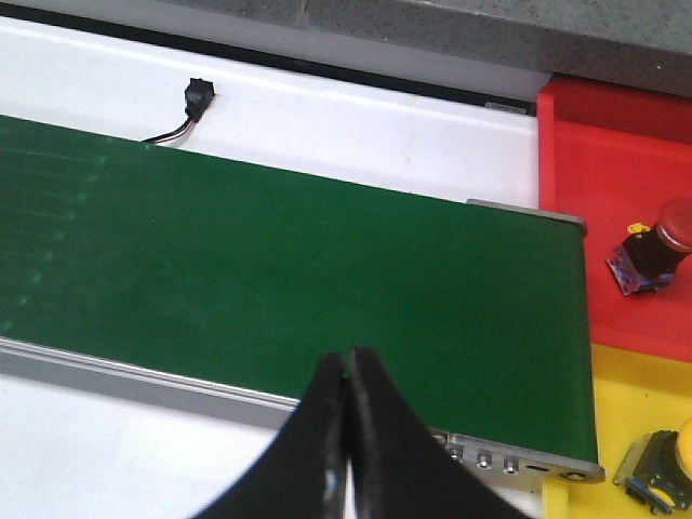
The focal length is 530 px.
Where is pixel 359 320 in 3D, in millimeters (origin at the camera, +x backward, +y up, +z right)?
(-300, -42, 10)

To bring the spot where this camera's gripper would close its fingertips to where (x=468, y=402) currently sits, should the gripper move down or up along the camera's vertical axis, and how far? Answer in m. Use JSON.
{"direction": "down", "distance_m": 0.049}

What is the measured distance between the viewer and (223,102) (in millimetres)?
482

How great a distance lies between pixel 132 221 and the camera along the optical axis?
0.325 m

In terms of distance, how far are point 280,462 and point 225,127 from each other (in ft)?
1.398

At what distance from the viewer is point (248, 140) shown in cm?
46.0

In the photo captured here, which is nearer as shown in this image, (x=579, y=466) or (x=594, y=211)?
(x=579, y=466)

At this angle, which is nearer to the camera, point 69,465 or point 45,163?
point 69,465

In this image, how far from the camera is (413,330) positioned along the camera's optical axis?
29.9 centimetres

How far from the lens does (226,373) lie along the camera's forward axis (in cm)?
27.9

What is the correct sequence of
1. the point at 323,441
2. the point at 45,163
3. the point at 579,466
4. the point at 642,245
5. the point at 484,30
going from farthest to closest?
the point at 484,30 > the point at 642,245 > the point at 45,163 > the point at 579,466 > the point at 323,441

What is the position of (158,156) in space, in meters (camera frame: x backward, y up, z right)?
(-0.352, 0.060, -0.121)

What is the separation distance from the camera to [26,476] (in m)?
0.309

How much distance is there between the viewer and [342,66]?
0.505m

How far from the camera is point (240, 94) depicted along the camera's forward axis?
0.489 meters

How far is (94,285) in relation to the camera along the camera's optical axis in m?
0.301

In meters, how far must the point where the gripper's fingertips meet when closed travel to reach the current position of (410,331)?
0.186

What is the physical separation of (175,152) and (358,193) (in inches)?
4.89

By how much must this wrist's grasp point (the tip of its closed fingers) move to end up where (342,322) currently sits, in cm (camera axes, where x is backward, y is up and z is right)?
(-18.2, -1.1, -0.3)

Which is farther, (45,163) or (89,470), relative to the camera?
(45,163)

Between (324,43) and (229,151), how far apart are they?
0.134 m

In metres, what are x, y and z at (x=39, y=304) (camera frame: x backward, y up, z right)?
(-0.293, -0.031, -0.165)

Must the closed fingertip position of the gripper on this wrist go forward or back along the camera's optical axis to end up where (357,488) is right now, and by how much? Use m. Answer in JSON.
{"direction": "back", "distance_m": 0.035}

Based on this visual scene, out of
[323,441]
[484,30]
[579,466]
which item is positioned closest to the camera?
[323,441]

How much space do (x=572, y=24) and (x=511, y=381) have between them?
0.291 meters

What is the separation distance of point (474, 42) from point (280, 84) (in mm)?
177

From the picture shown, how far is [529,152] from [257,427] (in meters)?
0.323
